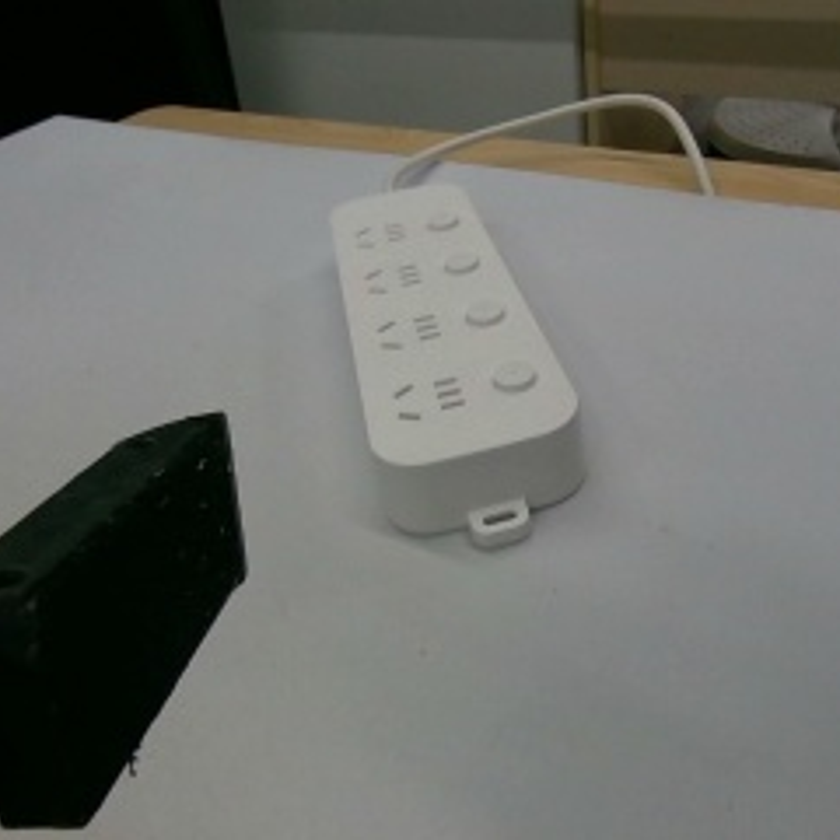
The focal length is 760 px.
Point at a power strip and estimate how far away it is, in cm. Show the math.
Pixel: (467, 386)
Endpoints: (362, 385), (550, 347)
Apparent size = sqrt((550 - 362)^2 + (385 - 347)^2) = 192 px
True size ≈ 6.6 cm
Depth = focal length * true size / apparent size = 760 * 6.6 / 192 = 26.1 cm
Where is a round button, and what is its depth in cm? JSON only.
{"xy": [516, 376], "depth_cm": 25.2}
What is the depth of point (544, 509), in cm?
24.9
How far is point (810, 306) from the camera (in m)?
0.327
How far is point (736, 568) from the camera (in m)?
0.223
